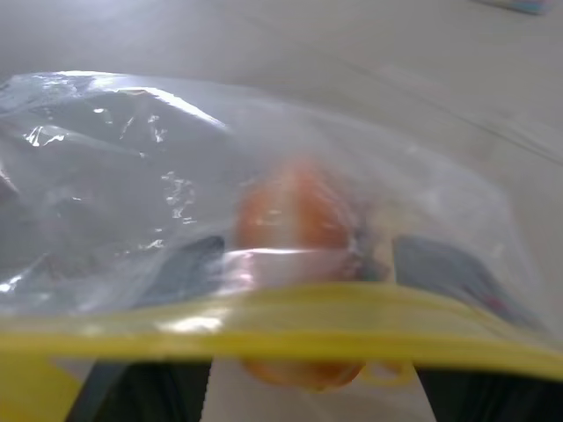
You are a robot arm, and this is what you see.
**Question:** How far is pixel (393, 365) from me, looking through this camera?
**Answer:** 10.1 centimetres

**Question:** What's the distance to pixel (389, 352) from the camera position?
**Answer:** 9.5 centimetres

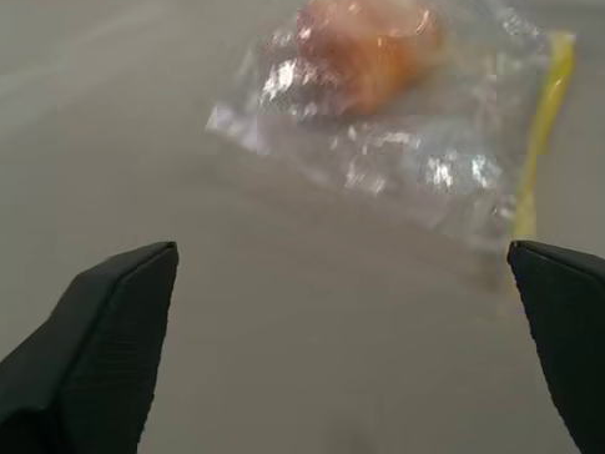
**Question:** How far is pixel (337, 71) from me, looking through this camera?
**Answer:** 26.7 centimetres

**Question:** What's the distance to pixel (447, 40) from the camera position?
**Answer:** 30.7 centimetres

